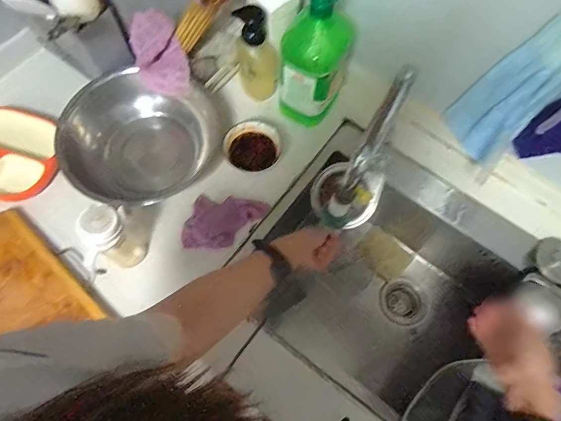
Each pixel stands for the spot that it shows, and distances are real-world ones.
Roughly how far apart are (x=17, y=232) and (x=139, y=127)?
304 mm

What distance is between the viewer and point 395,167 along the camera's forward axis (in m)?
0.84

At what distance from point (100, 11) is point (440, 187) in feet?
2.46

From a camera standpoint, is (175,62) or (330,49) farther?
(175,62)

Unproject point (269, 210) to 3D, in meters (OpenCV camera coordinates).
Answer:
(-0.021, 0.000, 0.755)

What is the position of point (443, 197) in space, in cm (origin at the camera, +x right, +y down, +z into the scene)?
(35.7, -2.8, 84.3)

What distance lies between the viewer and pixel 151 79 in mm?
764

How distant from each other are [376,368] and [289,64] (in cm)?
70.3

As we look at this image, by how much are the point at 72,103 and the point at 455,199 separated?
2.666 ft

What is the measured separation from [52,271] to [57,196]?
170 mm

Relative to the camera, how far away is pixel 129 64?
0.76 meters

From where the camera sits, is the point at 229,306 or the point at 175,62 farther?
the point at 175,62

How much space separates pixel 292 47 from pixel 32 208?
1.936 feet

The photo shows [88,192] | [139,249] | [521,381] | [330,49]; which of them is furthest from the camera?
[88,192]

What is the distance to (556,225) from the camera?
77.7 cm

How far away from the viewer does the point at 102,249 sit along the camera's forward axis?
0.58m

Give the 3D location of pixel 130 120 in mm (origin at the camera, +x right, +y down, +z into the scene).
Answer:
(-317, -190, 813)

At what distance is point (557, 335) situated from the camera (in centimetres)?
72.0

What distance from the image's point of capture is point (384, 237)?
0.92 metres

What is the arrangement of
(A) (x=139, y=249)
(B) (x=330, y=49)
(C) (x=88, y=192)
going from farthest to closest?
1. (C) (x=88, y=192)
2. (A) (x=139, y=249)
3. (B) (x=330, y=49)

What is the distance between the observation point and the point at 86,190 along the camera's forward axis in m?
0.80

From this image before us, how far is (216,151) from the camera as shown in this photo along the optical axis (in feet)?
2.47

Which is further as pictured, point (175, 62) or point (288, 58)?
point (175, 62)
